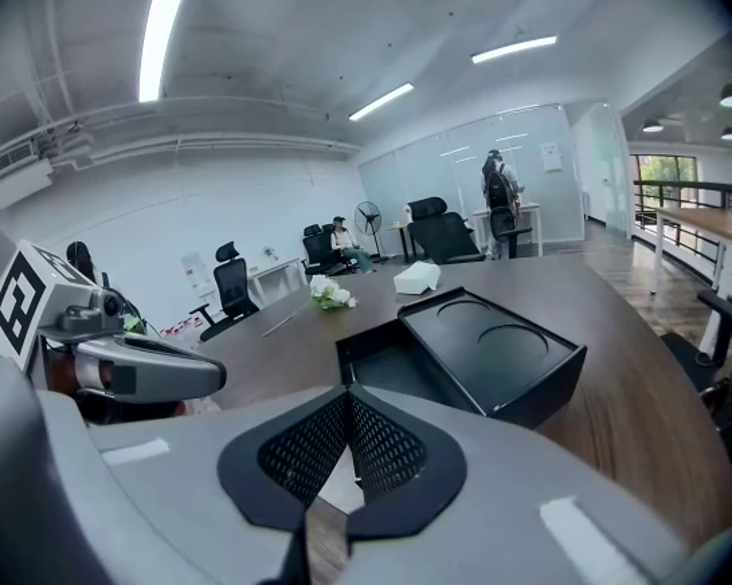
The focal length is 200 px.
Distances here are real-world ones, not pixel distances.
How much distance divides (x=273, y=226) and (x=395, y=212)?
8.574 ft

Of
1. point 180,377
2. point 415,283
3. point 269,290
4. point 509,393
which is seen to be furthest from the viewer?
point 269,290

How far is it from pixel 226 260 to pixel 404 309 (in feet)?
7.536

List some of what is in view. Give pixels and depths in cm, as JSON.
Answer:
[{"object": "box", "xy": [383, 350], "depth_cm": 37.3}]

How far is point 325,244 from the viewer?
3.804m

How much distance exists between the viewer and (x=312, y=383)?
338mm

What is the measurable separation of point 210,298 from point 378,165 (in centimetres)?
422.2

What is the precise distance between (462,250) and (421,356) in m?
1.337

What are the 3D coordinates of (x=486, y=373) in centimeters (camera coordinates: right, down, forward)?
(12.5, 8.4, 18.6)

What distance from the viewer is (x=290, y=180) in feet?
11.195

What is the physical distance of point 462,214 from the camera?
11.645ft

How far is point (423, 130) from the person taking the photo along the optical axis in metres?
3.248

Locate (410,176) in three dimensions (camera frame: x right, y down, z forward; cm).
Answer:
(93.6, -239.7, 381.9)

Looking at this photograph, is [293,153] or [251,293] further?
[293,153]

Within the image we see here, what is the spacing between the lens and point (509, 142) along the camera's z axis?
251.8cm

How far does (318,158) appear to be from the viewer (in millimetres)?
3890

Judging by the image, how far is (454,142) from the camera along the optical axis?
305.3 centimetres

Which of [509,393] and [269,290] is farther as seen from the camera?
[269,290]
